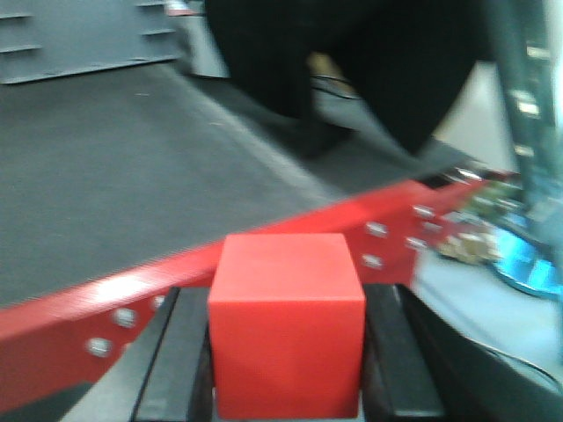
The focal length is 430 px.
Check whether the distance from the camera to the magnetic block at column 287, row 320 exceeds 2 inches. yep
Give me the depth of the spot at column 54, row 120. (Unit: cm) about 84.5 centimeters
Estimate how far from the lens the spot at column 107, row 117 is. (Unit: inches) about 34.3 inches
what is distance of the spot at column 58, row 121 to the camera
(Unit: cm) about 84.2 centimeters
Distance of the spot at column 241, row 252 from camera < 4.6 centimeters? nope
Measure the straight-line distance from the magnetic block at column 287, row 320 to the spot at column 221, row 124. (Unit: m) about 0.796 meters
